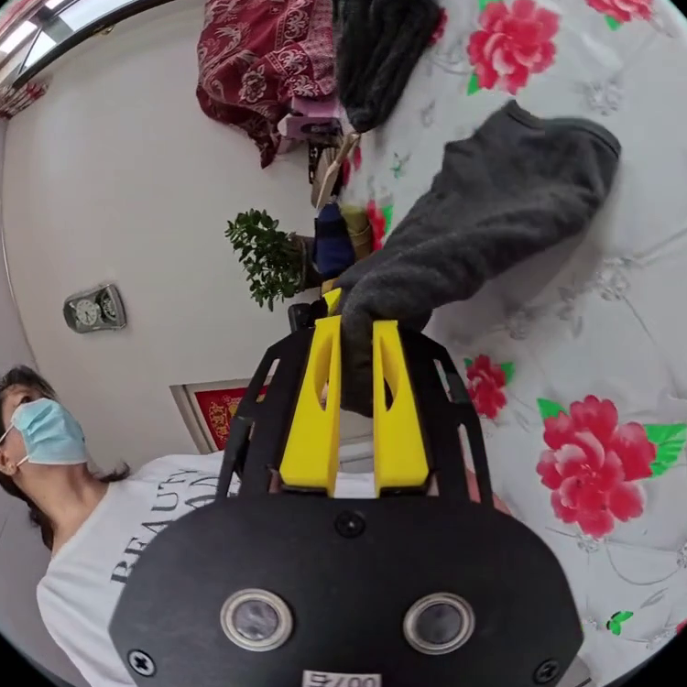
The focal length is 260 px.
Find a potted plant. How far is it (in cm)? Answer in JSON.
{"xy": [277, 266], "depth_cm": 115.1}
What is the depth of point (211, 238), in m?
1.448
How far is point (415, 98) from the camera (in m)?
0.381
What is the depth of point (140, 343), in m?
1.606
